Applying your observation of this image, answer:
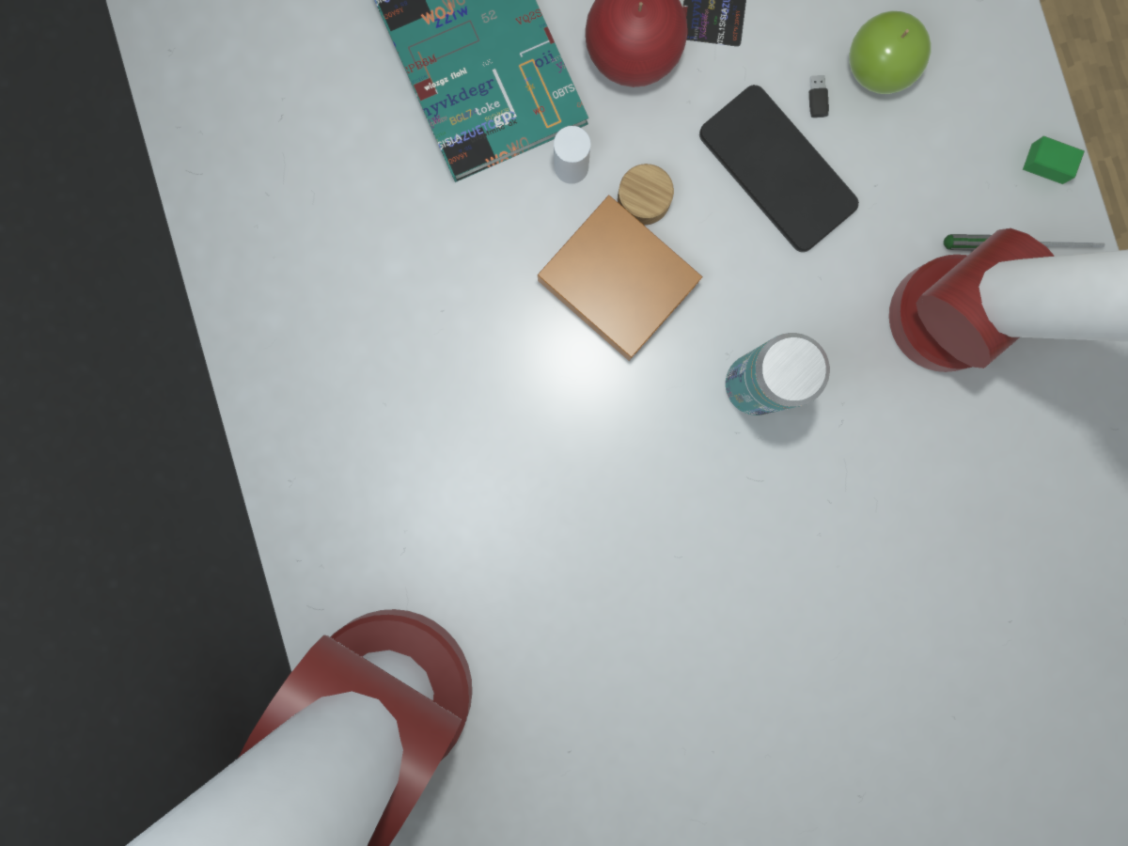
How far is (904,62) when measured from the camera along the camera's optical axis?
749 mm

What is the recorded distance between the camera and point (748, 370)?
2.259ft

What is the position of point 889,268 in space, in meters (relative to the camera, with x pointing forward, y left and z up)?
(0.797, -0.279, 0.133)

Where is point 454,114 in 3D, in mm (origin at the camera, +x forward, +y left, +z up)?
(788, 93, 261)

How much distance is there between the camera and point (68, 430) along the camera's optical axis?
21.14 inches

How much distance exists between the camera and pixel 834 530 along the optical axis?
788 millimetres

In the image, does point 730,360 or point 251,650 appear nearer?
point 251,650

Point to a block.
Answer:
[1053, 160]

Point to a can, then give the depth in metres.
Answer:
(778, 375), 0.659 metres

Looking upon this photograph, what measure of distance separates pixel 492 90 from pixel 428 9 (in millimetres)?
89

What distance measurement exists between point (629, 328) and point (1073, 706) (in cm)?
49.0

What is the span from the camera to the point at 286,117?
31.61 inches

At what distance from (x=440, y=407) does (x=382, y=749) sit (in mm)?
330

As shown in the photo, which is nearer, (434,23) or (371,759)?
(371,759)

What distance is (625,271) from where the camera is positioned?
0.769 m

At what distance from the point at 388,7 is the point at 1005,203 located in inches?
21.80

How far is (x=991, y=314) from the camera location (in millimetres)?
664

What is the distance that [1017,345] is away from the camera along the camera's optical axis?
79.5 centimetres
